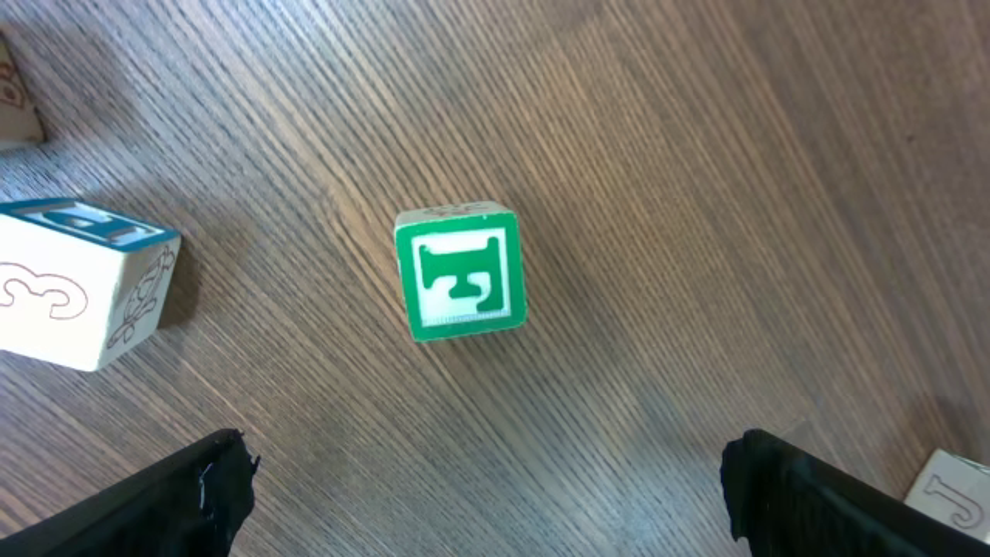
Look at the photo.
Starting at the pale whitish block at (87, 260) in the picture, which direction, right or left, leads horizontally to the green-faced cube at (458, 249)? Right
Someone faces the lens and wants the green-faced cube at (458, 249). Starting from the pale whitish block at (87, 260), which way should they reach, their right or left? Left
